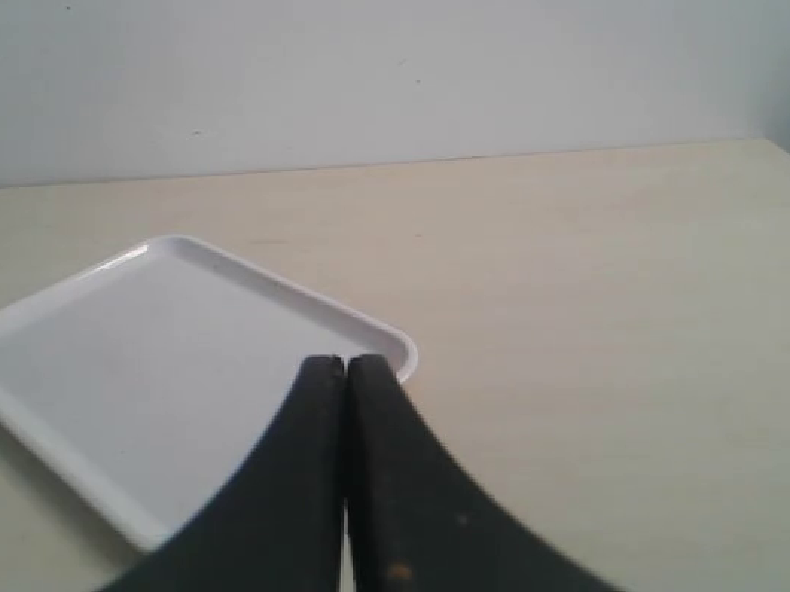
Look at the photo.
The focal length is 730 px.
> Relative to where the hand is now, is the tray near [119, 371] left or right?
left
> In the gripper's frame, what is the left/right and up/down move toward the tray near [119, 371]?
13.3 cm to the left; 17.9 cm down
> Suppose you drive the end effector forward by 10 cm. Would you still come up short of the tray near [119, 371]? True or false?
True
